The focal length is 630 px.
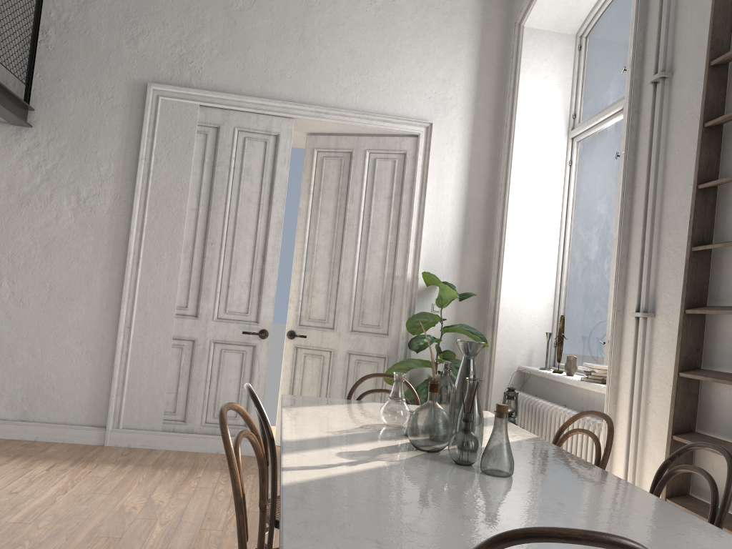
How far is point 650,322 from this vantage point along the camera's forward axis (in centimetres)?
300

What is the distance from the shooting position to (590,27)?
5122 millimetres

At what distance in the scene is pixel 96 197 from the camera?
5096 millimetres

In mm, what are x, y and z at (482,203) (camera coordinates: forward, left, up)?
(5516, -1017, 666)

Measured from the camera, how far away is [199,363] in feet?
16.9

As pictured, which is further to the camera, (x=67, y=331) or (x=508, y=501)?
(x=67, y=331)

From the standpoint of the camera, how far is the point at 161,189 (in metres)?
5.16

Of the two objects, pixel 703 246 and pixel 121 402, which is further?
pixel 121 402

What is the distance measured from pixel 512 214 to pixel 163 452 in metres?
3.37

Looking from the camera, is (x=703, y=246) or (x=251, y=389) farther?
(x=703, y=246)

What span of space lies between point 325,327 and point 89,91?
2739mm

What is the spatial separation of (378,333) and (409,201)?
3.81 ft

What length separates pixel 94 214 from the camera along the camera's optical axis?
509 centimetres

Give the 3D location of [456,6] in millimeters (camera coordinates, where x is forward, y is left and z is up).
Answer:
(5560, -793, 2403)

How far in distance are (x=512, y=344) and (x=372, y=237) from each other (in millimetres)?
1495

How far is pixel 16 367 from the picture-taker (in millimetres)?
4964

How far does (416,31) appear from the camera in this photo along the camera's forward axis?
5505 millimetres

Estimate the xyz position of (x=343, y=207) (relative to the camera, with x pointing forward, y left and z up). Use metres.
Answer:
(5.63, 0.20, 0.64)

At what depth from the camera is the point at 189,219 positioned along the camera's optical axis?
522 centimetres

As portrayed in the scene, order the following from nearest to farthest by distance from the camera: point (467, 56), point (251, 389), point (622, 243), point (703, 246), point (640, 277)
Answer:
point (251, 389), point (703, 246), point (640, 277), point (622, 243), point (467, 56)

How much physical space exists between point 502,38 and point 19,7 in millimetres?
4014

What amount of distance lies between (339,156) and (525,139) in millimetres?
1617

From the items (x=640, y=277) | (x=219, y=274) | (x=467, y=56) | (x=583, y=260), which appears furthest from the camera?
(x=467, y=56)
